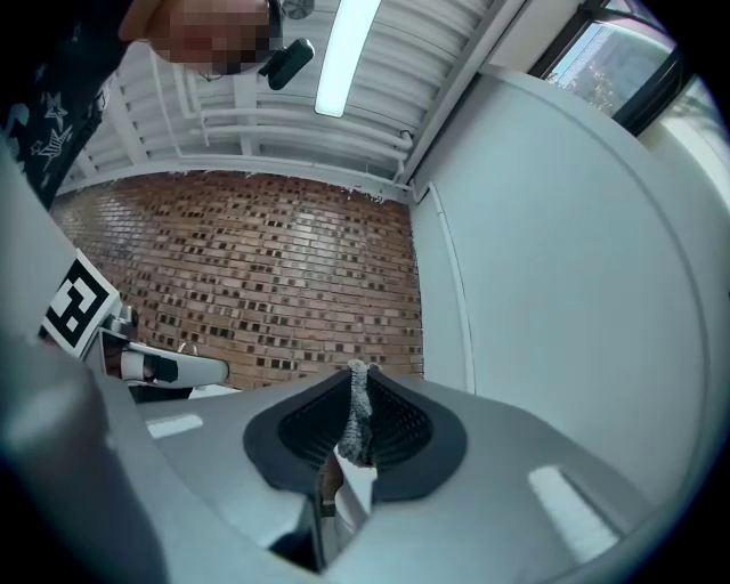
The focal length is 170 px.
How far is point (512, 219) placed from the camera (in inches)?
22.23

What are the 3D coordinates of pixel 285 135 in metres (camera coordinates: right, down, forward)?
(-0.679, -1.346, 1.148)

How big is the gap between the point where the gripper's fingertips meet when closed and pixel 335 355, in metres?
0.88

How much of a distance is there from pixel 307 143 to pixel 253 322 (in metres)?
1.59

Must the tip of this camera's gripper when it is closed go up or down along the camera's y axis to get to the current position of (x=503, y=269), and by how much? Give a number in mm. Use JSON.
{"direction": "up", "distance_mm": 128}

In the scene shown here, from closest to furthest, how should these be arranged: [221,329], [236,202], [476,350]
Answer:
[476,350]
[221,329]
[236,202]

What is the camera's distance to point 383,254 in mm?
1243

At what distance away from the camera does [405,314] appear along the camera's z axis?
3.685 feet

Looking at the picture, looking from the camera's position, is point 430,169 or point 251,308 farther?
point 430,169

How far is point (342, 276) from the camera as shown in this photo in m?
1.09

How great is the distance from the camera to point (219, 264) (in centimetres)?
87.9

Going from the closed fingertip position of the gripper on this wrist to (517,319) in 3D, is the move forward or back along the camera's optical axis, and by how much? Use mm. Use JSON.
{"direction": "forward", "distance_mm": 415}

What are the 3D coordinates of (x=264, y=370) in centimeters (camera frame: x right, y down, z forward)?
(-51.5, 43.3, 77.8)

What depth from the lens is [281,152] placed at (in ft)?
4.52

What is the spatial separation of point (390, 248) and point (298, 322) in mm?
839

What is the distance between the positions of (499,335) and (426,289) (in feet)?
1.98

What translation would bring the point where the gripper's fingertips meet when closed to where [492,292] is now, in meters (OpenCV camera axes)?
(0.577, -0.030, 0.548)

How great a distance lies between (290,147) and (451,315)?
200.4cm

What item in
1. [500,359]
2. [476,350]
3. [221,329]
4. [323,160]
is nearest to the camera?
[500,359]

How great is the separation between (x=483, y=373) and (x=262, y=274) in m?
1.26

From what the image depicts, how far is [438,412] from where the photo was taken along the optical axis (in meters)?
0.05

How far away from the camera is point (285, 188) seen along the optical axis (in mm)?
1208

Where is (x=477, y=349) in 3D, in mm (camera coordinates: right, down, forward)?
(526, 286, 679)

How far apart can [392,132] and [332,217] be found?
997mm

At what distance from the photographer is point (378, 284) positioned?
1.14 m

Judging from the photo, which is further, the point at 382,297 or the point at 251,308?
the point at 382,297

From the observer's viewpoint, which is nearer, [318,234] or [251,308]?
[251,308]
